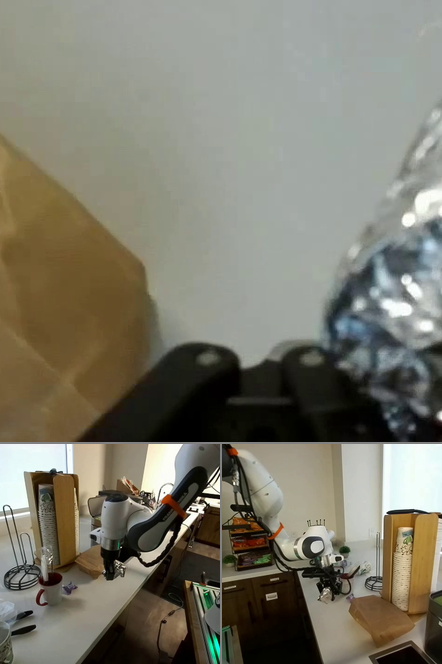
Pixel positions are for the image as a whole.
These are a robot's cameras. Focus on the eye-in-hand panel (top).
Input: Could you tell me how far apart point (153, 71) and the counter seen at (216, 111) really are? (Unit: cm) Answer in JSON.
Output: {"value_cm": 2.6}
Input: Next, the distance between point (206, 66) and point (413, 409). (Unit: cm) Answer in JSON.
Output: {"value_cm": 16.8}
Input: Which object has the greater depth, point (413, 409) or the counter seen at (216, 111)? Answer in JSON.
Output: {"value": "counter seen at (216, 111)"}
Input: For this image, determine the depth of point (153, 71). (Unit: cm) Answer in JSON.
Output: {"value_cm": 24.9}
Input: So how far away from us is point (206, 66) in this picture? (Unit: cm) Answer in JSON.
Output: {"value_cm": 24.4}
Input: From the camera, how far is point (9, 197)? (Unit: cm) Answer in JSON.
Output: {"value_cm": 21.1}
